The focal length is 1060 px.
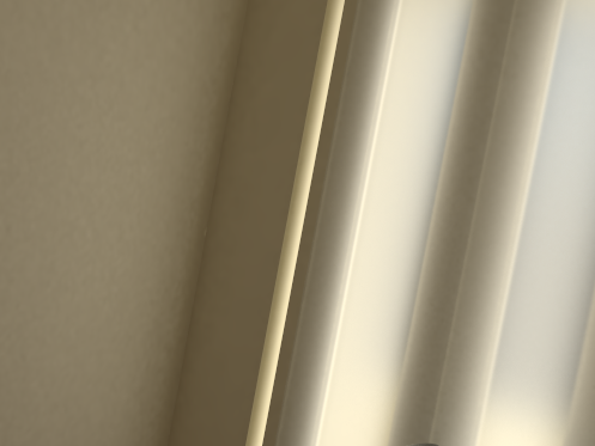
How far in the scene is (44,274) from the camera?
11.0 feet

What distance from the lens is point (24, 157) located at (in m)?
3.19

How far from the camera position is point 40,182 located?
3258mm

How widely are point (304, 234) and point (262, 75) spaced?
62 cm

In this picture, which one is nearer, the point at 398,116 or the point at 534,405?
the point at 534,405

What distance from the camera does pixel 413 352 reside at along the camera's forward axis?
349cm

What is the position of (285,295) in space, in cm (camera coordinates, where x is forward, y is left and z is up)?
(389, 5, -27)

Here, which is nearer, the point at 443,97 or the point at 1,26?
the point at 1,26

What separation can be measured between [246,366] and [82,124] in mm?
1096

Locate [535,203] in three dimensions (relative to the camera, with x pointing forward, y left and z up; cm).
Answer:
(331, -73, 6)

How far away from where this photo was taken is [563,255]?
326 centimetres

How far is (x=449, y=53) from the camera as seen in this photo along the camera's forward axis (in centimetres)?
350

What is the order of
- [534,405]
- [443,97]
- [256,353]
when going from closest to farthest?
[534,405] → [443,97] → [256,353]

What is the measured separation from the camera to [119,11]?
135 inches

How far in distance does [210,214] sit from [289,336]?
0.58m

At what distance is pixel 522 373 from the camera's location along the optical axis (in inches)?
130

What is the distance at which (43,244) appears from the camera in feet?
10.9

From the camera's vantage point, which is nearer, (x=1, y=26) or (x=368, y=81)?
(x=1, y=26)

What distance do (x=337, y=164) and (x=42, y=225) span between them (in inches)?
41.0

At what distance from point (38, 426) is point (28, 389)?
151 millimetres

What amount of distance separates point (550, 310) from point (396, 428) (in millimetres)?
644

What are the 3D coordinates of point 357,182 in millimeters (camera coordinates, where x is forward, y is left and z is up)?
(3650, -202, 139)

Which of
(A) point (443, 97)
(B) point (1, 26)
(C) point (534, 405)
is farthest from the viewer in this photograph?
(A) point (443, 97)
